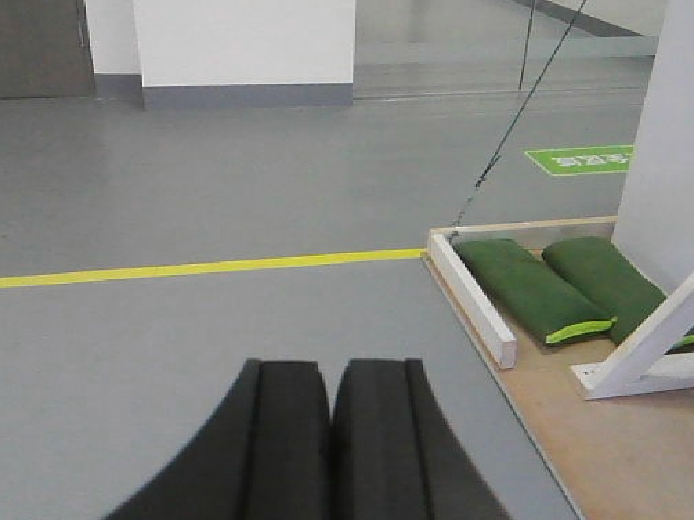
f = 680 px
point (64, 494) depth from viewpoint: 121 cm
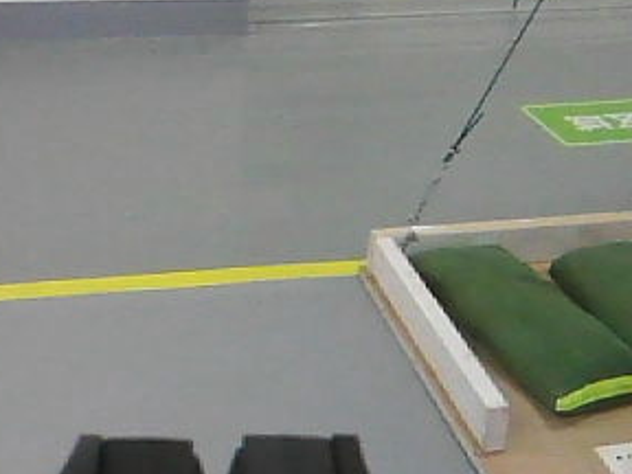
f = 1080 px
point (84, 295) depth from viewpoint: 184 cm
